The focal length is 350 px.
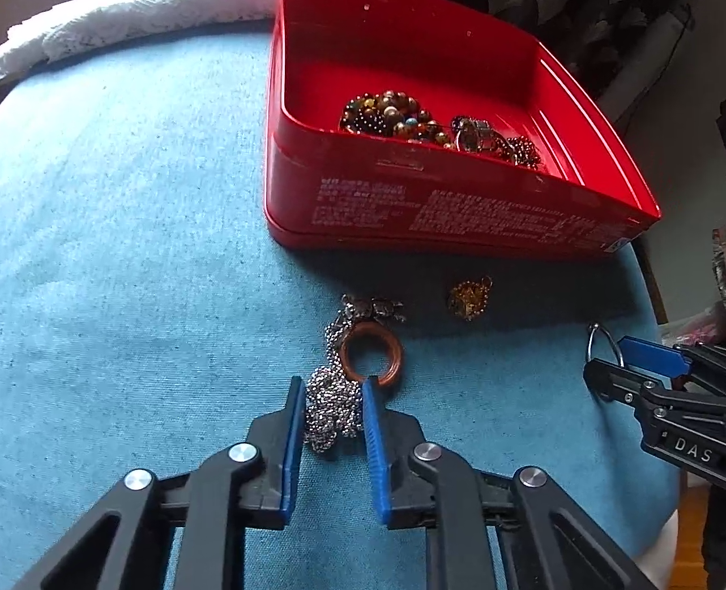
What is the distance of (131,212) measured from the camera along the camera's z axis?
0.447ft

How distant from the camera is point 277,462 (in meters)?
0.08

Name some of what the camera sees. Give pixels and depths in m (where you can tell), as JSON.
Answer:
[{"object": "bunched silver chain", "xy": [330, 413]}, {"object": "brown ring pendant", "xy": [370, 359]}, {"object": "blue cloth", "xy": [106, 251], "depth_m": 0.125}, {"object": "red tin", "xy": [447, 217], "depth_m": 0.143}, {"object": "small gold pendant", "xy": [469, 296], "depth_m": 0.161}, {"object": "white lace cloth", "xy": [135, 19]}]

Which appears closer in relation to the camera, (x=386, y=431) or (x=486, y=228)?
(x=386, y=431)

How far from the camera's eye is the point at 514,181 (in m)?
0.12

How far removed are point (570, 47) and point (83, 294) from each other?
1.24 metres

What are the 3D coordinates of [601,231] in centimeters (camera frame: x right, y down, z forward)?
(14.4, -3.7, 17.1)

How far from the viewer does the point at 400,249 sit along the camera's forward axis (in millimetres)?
165

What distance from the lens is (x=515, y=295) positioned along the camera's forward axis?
7.05 inches

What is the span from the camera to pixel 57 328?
0.10 m

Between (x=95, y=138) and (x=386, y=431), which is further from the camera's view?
(x=95, y=138)

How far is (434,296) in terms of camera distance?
0.535 ft

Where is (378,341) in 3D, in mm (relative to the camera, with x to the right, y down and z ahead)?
(7, 19, 145)

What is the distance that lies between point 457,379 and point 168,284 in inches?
5.21

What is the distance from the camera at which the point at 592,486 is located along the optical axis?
145mm

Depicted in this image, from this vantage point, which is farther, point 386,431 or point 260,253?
point 260,253

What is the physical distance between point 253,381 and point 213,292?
0.04m

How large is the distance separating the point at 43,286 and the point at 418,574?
0.686 ft
